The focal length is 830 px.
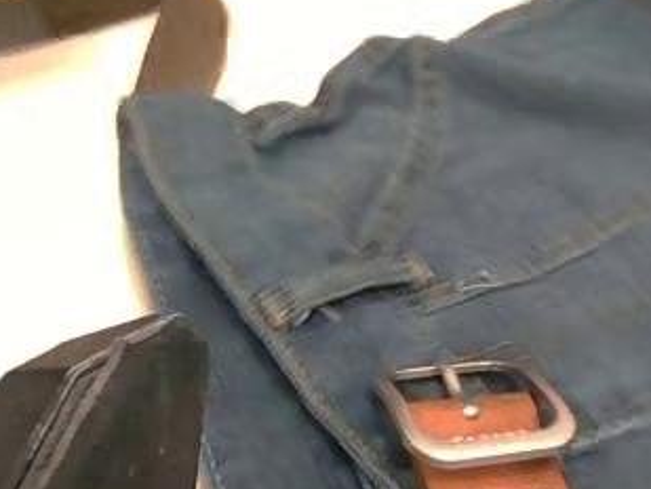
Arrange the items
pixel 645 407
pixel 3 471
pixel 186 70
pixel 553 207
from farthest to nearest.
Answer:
pixel 186 70 → pixel 553 207 → pixel 645 407 → pixel 3 471

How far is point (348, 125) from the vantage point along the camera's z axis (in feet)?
1.04

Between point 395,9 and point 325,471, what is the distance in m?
0.26

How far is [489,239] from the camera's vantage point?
25.7 centimetres

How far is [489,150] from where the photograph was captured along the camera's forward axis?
29.2cm

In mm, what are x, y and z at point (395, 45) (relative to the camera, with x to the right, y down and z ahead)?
(30, -85, 352)

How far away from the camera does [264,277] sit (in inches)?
9.80

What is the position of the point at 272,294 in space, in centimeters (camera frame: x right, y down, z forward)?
(-1.4, 1.4, 24.1)

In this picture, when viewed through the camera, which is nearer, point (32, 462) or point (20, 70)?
point (32, 462)

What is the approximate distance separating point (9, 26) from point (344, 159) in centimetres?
20.9

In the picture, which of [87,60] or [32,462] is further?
[87,60]

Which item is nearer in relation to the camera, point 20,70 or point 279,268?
point 279,268

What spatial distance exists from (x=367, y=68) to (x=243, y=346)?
155 mm

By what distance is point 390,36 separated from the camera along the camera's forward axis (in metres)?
0.36

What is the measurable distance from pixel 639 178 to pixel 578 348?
8.1cm

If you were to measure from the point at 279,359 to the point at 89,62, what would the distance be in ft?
0.77

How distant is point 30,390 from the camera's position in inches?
2.95

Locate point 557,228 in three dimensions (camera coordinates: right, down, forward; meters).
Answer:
(0.074, -0.005, 0.255)

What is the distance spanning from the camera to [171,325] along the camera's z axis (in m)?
0.09

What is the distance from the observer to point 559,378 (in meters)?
0.21

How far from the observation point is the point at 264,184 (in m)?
0.29

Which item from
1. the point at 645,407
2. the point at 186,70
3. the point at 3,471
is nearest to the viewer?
the point at 3,471

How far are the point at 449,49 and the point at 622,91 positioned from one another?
7.6cm
